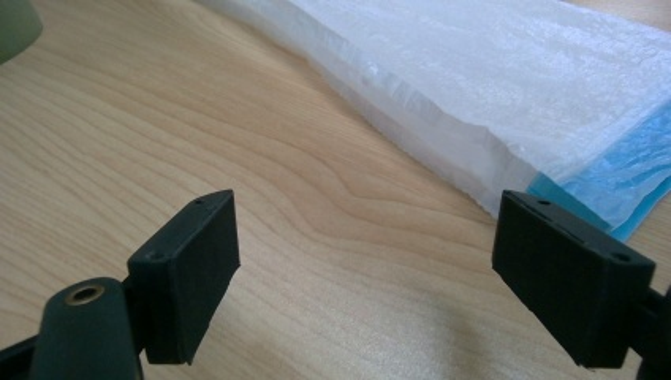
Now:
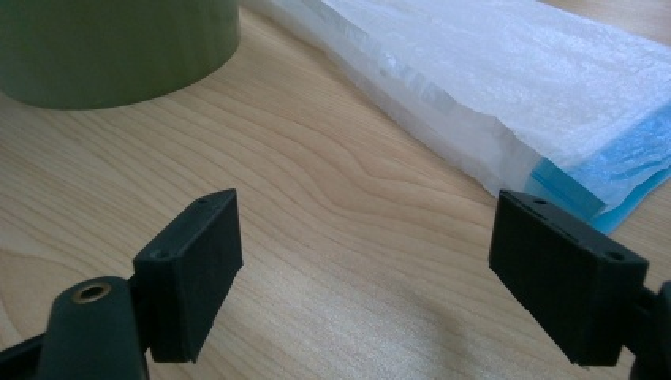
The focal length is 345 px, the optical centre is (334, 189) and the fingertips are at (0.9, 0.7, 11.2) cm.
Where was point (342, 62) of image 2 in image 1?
[324, 71]
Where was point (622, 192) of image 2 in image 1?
[630, 203]
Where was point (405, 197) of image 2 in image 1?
[393, 218]
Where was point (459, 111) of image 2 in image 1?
[447, 122]
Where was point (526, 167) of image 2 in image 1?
[521, 182]
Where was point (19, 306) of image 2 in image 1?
out of view
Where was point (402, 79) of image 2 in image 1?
[386, 89]
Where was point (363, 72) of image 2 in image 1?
[345, 81]
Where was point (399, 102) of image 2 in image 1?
[384, 112]
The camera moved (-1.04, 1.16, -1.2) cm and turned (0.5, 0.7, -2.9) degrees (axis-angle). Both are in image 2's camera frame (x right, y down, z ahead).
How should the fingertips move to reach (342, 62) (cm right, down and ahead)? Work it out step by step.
Same point in image 1: (324, 71)
Lens distortion: small
Corrected for the turn = (324, 71) rotated by (-0.5, -0.7, 2.9) degrees = (326, 74)
Shift in x = 326 − 342 = -16 px
Pixels from centre = 326 − 334 = -8 px
Depth = (focal length × move right − pixels from centre × move ahead) ÷ shift = (345 × (-1.04) − (-8) × (-1.2)) ÷ (-16) = (-358.8 − 9.6) ÷ (-16) = -368.4 ÷ (-16) = 23.0 cm
Right of the camera = (x − centre x) × depth ÷ focal length = (342 − 334) × 23.0 ÷ 345 = 0.5 cm
Down from the camera = (y − centre y) × depth ÷ focal length = (62 − 189) × 23.0 ÷ 345 = -8.5 cm
From the fingertips = (right, down, depth) − fingertips = (0.5, -8.5, 23.0) − (0.9, 0.7, 11.2) = (-0.4, -9.2, 11.8) cm
Between the fingers? no
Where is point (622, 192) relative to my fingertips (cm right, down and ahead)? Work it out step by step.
Same point in image 1: (630, 203)
Lens distortion: small
Corrected for the turn = (630, 203) rotated by (-0.5, -0.7, 2.9) degrees = (622, 221)
Shift in y = 221 − 192 = 29 px
Pixels from centre = 221 − 189 = 32 px
Depth = (focal length × move down − pixels from centre × move ahead) ÷ shift = (345 × 1.16 − 32 × (-1.2)) ÷ 29 = (400.2 − (-38.4)) ÷ 29 = 438.6 ÷ 29 = 15.1 cm
Right of the camera = (x − centre x) × depth ÷ focal length = (622 − 334) × 15.1 ÷ 345 = 12.6 cm
Down from the camera = (y − centre y) × depth ÷ focal length = (192 − 189) × 15.1 ÷ 345 = 0.1 cm
From the fingertips = (right, down, depth) − fingertips = (12.6, 0.1, 15.1) − (0.9, 0.7, 11.2) = (11.7, -0.6, 3.9) cm
Between the fingers? no
